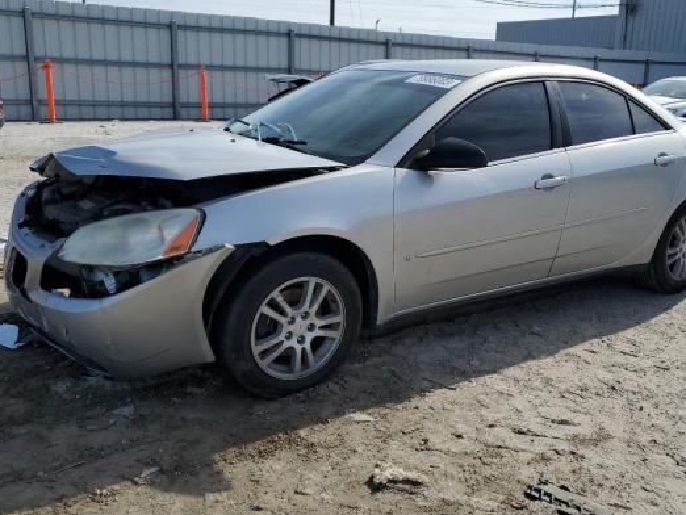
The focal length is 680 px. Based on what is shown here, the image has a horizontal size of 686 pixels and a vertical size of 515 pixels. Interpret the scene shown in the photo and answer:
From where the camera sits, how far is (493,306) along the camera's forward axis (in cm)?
401

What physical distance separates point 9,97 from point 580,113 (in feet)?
50.2

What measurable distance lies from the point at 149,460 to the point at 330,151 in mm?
1755

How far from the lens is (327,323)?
3299 mm

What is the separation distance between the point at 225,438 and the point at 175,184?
3.77 feet

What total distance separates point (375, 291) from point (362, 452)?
2.83ft

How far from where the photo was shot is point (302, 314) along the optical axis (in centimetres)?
321

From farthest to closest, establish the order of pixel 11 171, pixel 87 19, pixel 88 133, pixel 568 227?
pixel 87 19 → pixel 88 133 → pixel 11 171 → pixel 568 227

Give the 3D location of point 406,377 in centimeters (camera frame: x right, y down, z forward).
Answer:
(33, 63, 356)

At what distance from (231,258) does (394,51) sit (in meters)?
20.3

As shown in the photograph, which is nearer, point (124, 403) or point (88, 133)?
point (124, 403)

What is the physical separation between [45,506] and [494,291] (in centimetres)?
254

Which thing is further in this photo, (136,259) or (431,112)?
(431,112)

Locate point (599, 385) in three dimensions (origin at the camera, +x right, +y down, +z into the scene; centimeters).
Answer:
(135, 67, 357)

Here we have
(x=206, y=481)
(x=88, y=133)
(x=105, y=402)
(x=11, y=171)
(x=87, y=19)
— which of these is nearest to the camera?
(x=206, y=481)

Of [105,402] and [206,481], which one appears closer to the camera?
[206,481]

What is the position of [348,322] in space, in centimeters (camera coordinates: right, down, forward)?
(3, 32, 335)

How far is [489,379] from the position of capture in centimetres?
359

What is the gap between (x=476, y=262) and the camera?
3.74 meters

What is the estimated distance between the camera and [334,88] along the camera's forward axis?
4.28 m

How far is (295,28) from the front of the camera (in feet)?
66.1

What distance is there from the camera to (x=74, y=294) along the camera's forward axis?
9.79 feet

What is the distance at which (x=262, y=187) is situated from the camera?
123 inches
